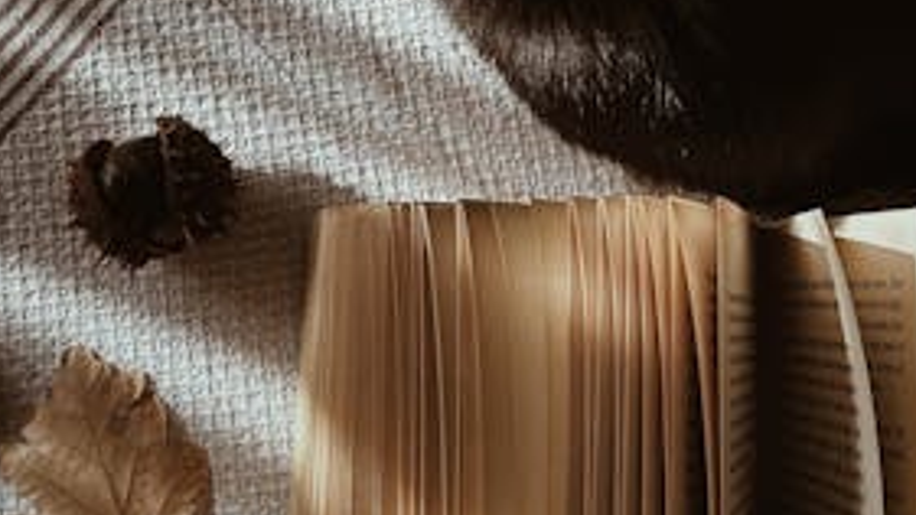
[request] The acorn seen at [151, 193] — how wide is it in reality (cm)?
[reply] 4.0 centimetres
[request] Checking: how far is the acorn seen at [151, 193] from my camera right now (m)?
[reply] 0.762 metres
